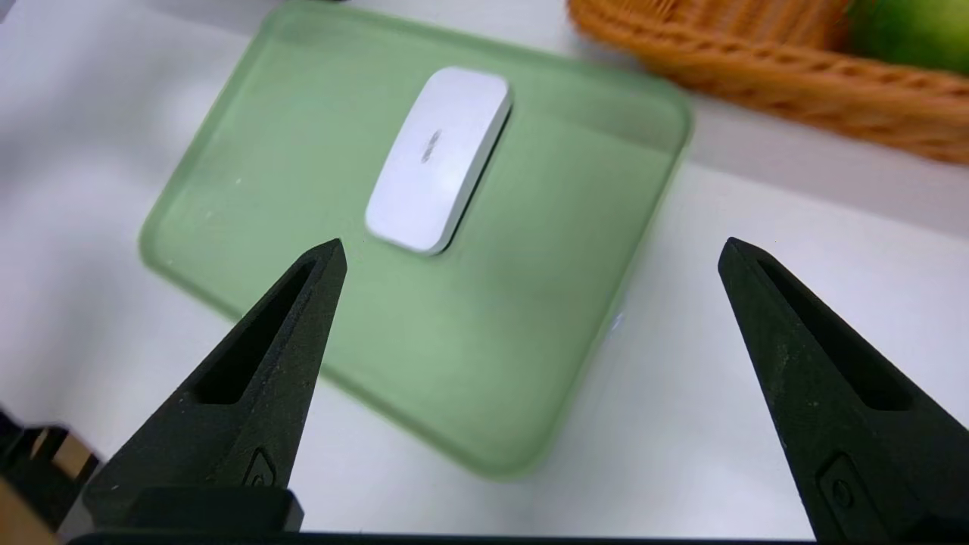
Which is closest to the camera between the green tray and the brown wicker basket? the brown wicker basket
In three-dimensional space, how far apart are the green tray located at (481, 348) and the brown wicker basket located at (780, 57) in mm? 218 millimeters
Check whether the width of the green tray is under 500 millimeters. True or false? true
